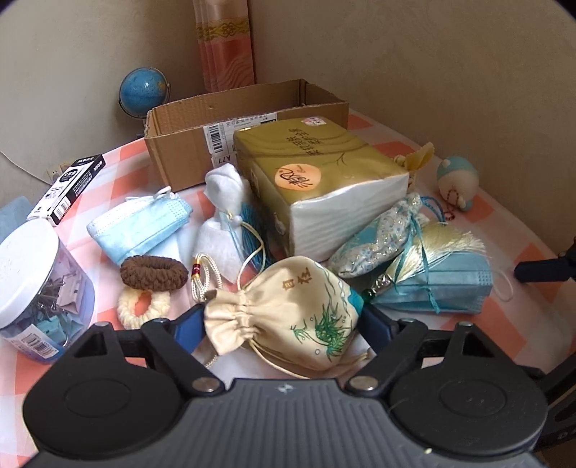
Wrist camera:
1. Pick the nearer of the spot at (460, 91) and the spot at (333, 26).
The spot at (460, 91)
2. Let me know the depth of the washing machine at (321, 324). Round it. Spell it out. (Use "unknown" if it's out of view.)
unknown
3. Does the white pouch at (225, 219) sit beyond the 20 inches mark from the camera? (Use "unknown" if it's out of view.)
No
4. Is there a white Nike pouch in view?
No
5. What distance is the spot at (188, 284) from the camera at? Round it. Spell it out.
Seven inches
